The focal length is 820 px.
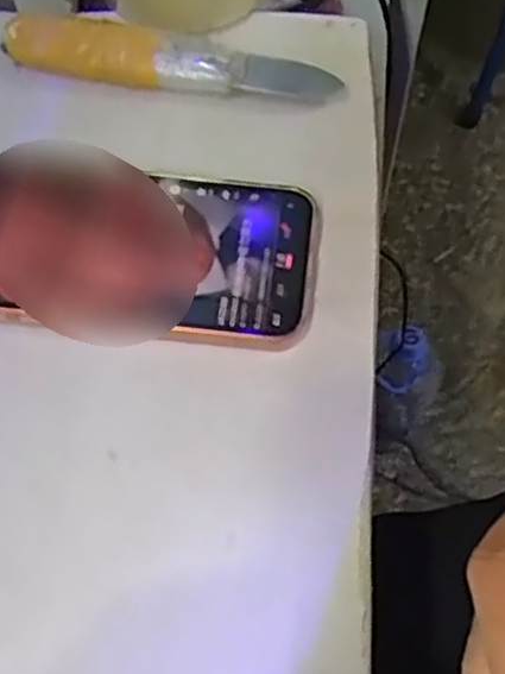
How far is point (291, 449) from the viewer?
332mm

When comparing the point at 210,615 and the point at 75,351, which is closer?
the point at 210,615

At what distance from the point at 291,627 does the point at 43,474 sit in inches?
4.58

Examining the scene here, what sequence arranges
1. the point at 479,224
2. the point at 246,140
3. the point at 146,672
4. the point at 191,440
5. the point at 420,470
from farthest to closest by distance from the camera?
1. the point at 479,224
2. the point at 420,470
3. the point at 246,140
4. the point at 191,440
5. the point at 146,672

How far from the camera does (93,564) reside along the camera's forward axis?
31.5 cm

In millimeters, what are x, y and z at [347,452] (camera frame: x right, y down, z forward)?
(39, 47, 329)

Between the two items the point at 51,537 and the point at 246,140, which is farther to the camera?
the point at 246,140

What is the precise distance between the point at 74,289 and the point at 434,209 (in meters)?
0.99

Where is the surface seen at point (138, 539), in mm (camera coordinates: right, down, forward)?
(-45, 80, 319)

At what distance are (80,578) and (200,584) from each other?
0.05 meters

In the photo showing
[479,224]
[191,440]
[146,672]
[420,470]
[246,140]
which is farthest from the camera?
[479,224]

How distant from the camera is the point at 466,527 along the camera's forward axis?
0.53 m

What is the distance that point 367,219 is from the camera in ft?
1.25

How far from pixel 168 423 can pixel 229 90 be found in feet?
0.55

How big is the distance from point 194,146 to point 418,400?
754 millimetres

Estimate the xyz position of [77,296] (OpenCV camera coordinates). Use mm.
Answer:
(-74, -17, 348)

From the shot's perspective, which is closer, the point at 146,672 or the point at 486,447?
the point at 146,672

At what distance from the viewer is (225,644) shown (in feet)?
0.99

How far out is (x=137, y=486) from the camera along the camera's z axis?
1.076 ft

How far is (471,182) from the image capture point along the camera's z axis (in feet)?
4.10

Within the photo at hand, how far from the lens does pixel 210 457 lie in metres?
0.33

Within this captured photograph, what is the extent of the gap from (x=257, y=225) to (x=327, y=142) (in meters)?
0.06

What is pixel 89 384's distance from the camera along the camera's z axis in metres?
0.35
